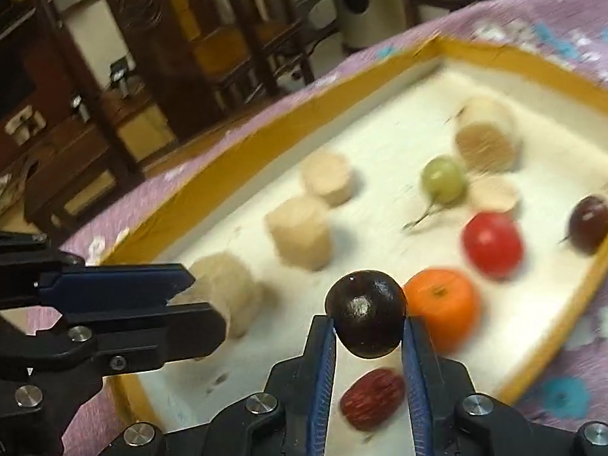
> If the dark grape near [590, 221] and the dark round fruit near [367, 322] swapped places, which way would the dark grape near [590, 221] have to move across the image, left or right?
left
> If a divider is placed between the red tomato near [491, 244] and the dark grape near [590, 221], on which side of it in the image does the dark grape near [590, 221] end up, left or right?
right
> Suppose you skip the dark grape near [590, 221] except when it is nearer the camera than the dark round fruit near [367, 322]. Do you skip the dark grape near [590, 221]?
yes
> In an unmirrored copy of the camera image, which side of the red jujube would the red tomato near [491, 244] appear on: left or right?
right
